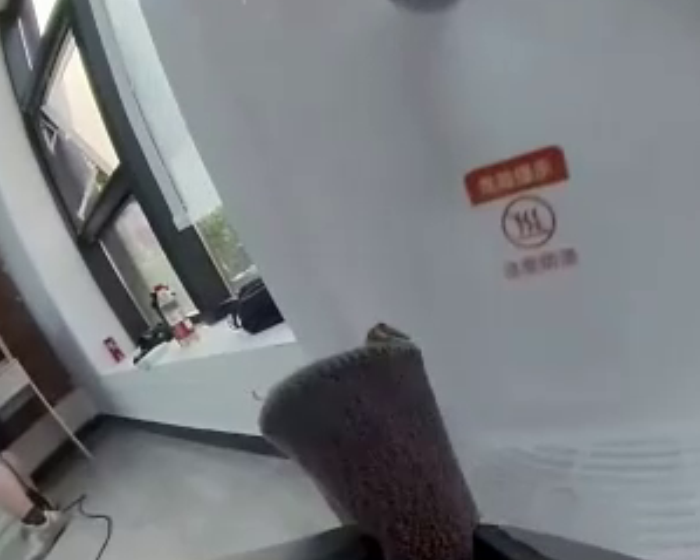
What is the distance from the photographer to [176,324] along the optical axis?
1228 mm

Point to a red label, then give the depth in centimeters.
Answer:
(520, 183), 11.3 centimeters

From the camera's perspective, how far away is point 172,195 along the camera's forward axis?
4.372ft

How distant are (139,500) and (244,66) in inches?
69.86

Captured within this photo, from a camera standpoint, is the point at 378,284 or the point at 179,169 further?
the point at 179,169

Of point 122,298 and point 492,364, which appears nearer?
point 492,364

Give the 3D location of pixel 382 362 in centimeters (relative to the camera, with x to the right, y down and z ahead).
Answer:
(0.8, 2.1, 9.1)

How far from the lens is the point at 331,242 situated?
15.3cm

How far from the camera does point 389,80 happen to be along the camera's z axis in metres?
0.120

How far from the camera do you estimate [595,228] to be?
103mm

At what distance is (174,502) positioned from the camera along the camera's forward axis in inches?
45.70

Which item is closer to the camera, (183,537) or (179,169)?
(183,537)

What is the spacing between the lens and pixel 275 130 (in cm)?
13.8

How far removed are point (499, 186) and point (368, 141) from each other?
0.050 meters

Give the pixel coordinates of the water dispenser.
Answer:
(621, 118)

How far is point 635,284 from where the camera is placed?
0.330 ft

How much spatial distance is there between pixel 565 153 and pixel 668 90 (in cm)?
3.9

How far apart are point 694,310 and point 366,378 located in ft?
0.391

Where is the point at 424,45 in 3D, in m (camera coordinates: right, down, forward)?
(0.021, -0.079, 0.111)
